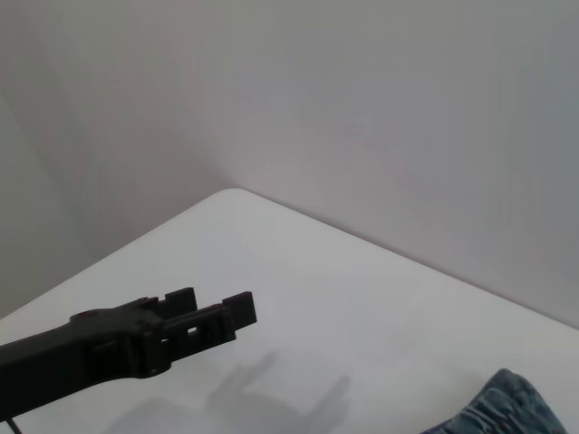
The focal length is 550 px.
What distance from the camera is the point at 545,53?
1.010 feet

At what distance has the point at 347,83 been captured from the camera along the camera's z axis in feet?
1.435

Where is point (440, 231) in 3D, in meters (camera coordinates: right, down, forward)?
(0.123, 0.012, 0.449)

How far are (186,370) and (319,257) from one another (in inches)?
6.48

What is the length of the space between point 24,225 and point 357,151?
921 mm

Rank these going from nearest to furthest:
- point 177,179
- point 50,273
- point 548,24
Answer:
point 548,24 < point 177,179 < point 50,273

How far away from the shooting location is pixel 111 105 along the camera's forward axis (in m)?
0.819

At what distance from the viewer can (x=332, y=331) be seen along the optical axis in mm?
450

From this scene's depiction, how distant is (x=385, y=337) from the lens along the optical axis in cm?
43.3

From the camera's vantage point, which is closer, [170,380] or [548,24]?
[548,24]

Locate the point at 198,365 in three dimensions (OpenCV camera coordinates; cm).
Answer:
(-7.3, 12.0, 45.0)

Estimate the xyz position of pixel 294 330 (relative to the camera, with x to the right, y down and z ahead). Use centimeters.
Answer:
(0.4, 9.5, 46.0)

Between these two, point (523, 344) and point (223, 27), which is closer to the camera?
point (523, 344)

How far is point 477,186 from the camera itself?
1.289 ft

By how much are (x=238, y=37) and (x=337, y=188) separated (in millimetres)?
168

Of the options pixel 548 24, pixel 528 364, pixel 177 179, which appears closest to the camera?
pixel 548 24

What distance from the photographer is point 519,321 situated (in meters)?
0.417

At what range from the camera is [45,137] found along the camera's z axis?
3.642 feet

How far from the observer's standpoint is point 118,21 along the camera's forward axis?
658mm

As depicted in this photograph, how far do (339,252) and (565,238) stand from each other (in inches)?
8.60

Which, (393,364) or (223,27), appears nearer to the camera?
(393,364)

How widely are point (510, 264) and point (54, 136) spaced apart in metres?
0.954

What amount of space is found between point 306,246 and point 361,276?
7.7 centimetres
